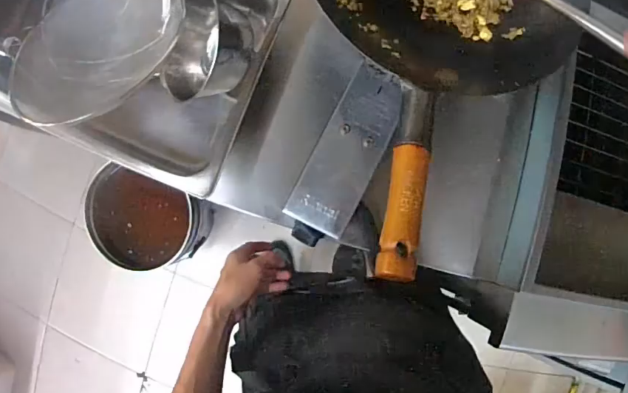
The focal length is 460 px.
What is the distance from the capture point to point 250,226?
1.569 meters

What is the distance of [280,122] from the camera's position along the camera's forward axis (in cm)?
73.0

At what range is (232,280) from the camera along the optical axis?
20.84 inches

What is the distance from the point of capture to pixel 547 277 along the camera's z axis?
80.4cm

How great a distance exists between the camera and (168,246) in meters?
1.095

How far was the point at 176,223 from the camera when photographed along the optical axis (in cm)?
110.9

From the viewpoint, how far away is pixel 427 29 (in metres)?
0.540

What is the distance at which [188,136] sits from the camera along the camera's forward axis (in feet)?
2.173

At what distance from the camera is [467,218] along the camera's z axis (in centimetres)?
71.1
